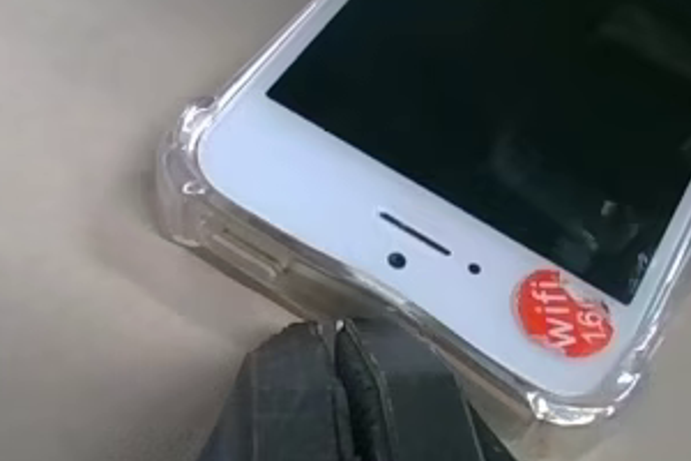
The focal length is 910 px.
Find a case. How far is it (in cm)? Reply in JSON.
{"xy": [551, 429], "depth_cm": 9.9}
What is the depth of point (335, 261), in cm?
10.3
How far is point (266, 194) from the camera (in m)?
0.105
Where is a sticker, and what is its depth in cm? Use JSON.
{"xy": [560, 321], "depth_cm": 10.3}
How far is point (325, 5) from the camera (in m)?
0.121
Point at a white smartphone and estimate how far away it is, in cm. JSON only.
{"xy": [498, 121], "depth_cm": 11.7}
